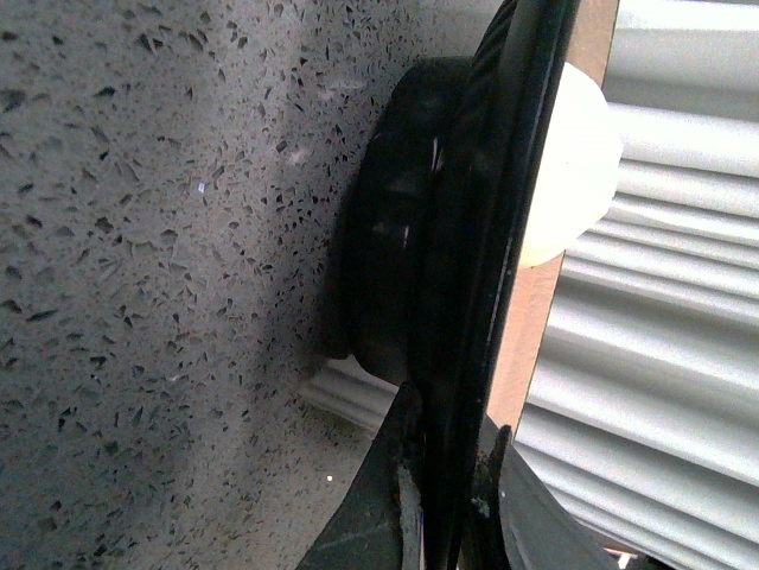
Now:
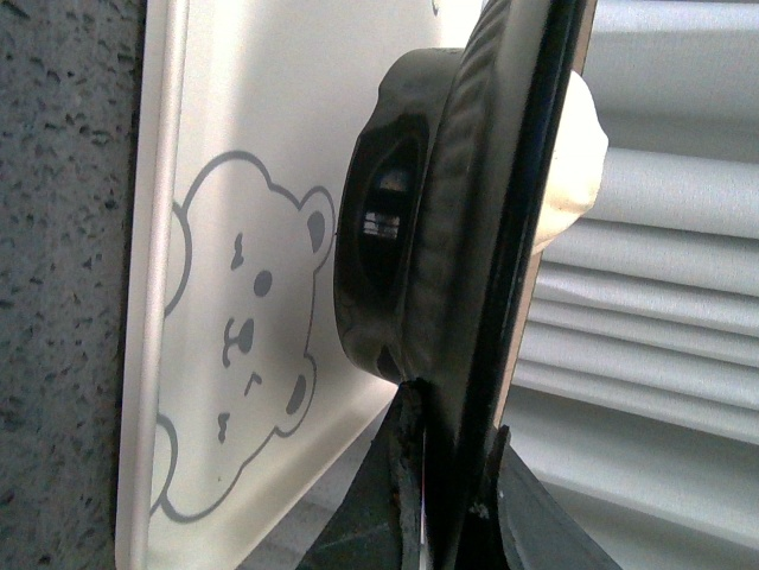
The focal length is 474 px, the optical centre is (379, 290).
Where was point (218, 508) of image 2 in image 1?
hidden
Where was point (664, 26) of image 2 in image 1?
[719, 59]
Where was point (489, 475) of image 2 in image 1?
on the gripper
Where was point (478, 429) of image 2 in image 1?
on the gripper
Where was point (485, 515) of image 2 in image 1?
on the gripper
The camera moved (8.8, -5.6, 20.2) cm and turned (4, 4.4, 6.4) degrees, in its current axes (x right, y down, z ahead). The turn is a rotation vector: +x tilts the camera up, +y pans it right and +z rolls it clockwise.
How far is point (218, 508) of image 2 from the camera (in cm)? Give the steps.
In image 1: hidden, so can't triangulate
Estimated depth: about 15.3 cm
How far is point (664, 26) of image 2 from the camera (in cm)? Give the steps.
In image 1: (719, 59)
Lens distortion: small
Without the rotation = (719, 59) rotated by (-4, -4.4, -6.4) degrees = (634, 77)
Disparity in y = 77 - 26 = 51 px
Pixels from centre = 77 - 290 = -213 px
Depth = (focal length * move down - pixels from centre * move ahead) / disparity = (474 * (-5.6) - (-213) * 20.2) / 51 = (-2654.4 - (-4302.6)) / 51 = 1648.2 / 51 = 32.3 cm
